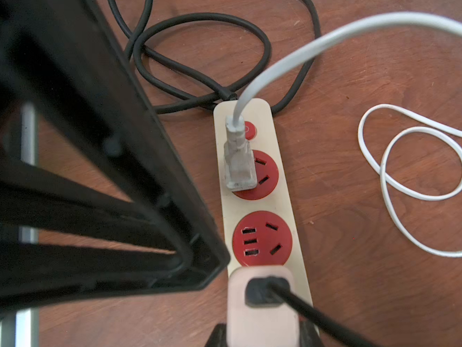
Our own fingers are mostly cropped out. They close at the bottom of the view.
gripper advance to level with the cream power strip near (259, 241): 55 millimetres.
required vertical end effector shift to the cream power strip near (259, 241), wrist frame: 6 millimetres up.
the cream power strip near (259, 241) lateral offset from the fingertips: 5 millimetres left.
